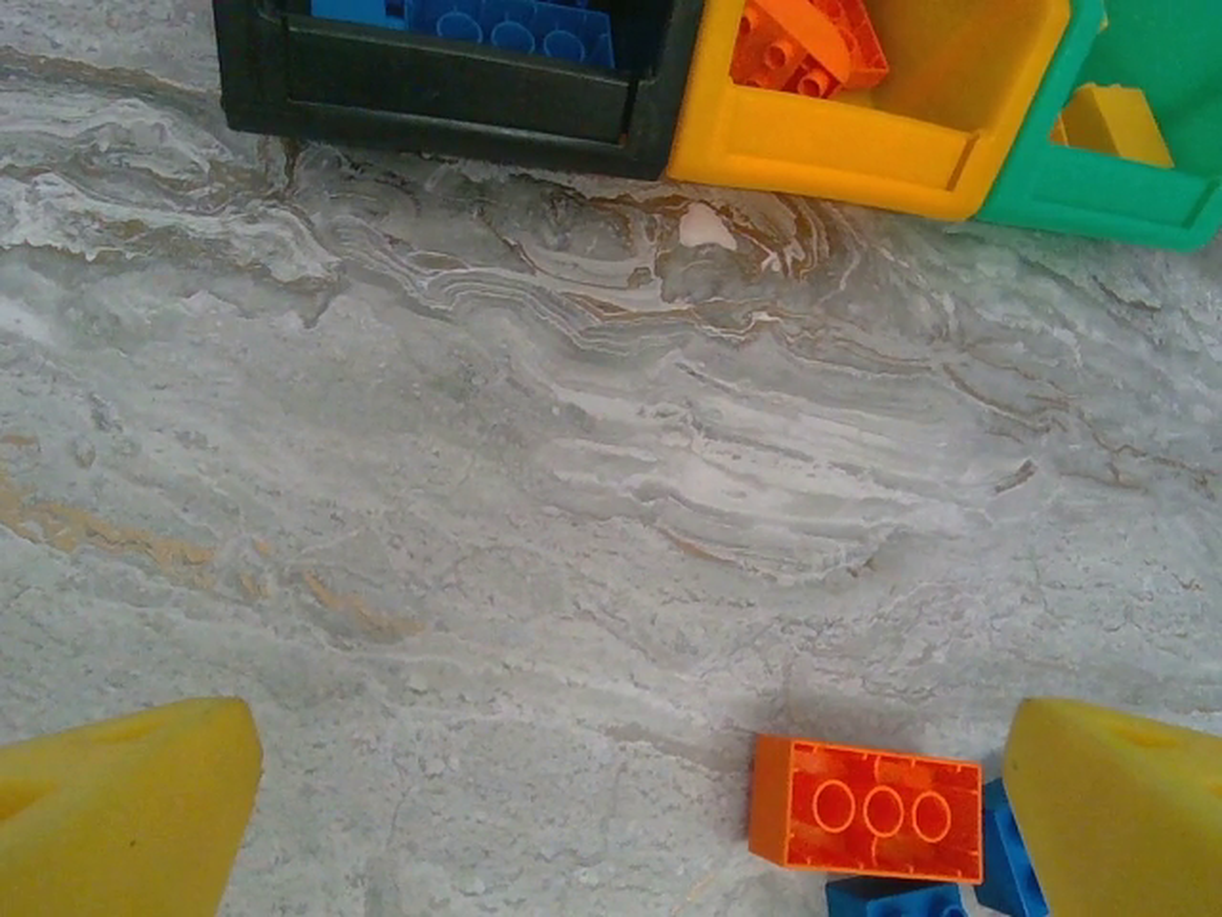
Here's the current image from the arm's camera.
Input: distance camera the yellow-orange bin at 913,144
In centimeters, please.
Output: 24.5 centimeters.
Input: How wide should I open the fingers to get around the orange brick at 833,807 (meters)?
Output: 0.031 meters.
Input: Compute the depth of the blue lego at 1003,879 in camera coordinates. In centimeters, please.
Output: 21.8 centimeters.
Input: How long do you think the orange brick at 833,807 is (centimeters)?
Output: 6.6 centimeters.
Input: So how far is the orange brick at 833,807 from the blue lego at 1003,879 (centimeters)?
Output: 6.4 centimeters.
